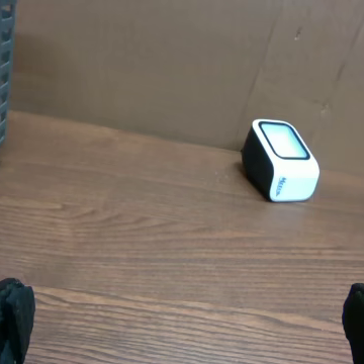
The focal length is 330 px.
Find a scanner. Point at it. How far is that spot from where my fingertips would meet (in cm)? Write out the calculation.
Where the fingertips would meet: pixel (180, 298), depth ≈ 9.5 cm
Scanner: pixel (280, 160), depth ≈ 48.5 cm
Ahead = object depth - fingertip depth = 48.5 - 9.5 = 39.0 cm
Right of the fingertips ≈ 14.4 cm
Down from the fingertips ≈ -6.7 cm
Total distance = √(ahead² + right² + down²) = √(39.0² + 14.4² + (-6.7)²) = 42.1 cm
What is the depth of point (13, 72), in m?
0.563
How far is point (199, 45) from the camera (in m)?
0.550
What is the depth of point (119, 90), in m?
0.587
